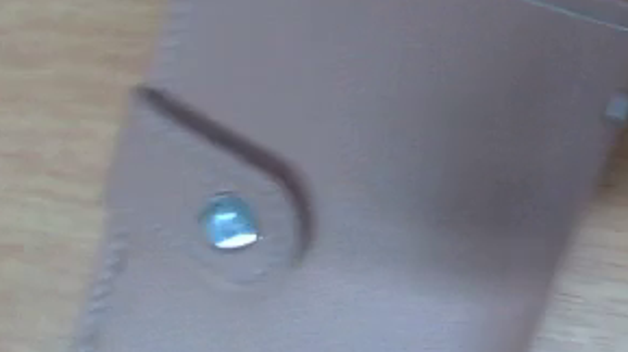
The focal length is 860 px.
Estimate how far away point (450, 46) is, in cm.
12.8
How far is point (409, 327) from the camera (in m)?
0.136
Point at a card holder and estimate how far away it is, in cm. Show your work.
Position in the image: (379, 114)
Edge pixels: (120, 142), (544, 303)
Size in the image = √((544 - 120)² + (303 - 142)²) = 454 px
Real size ≈ 7.6 cm
Distance from the camera = focal length · real size / size in the image = 860 · 7.6 / 454 = 14.4 cm
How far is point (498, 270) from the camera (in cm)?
13.3
